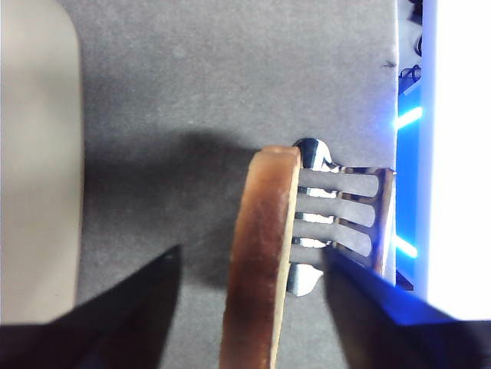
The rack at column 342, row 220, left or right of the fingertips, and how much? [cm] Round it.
Right by 7 cm.
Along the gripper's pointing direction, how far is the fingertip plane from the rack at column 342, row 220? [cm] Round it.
Around 13 cm.
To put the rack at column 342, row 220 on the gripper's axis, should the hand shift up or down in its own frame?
Down.
